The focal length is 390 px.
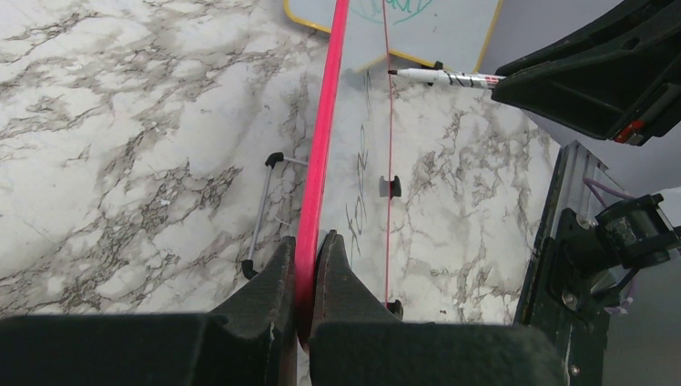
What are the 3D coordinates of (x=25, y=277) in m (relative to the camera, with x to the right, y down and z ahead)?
(-0.242, 0.065, 0.293)

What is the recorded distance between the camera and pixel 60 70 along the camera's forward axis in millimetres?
387

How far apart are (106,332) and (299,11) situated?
611mm

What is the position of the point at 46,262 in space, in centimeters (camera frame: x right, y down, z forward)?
(-23.4, 5.5, 30.4)

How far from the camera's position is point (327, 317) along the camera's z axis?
0.08m

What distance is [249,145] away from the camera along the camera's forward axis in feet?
1.47

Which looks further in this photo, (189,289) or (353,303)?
(189,289)

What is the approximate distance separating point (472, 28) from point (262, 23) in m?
0.34

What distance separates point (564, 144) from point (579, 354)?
1.484 feet

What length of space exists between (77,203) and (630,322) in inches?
29.42

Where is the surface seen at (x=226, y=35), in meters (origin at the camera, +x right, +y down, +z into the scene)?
(-0.152, -0.210, 0.519)

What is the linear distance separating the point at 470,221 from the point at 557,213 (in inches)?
7.98

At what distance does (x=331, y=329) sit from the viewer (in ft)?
0.12

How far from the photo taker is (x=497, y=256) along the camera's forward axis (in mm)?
553

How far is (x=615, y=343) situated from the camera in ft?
1.86

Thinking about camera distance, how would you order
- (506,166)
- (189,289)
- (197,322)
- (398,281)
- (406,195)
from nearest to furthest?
(197,322)
(189,289)
(398,281)
(406,195)
(506,166)

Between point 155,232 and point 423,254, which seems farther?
point 423,254

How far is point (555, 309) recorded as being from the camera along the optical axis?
0.54 m

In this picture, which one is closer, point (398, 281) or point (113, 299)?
point (113, 299)

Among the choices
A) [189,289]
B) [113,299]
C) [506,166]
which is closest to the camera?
[113,299]

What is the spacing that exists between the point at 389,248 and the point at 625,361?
392mm

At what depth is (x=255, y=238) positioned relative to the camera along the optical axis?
1.286ft

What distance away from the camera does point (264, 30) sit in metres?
0.56
